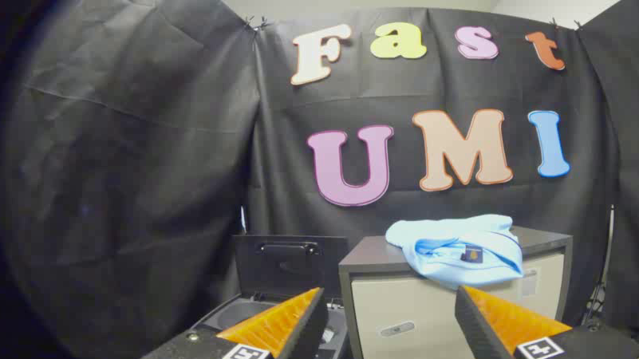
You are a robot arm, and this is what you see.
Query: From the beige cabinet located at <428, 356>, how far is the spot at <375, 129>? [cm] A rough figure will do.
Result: 75
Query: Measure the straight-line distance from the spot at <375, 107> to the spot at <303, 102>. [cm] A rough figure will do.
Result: 26
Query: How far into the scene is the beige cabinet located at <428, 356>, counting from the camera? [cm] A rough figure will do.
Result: 27
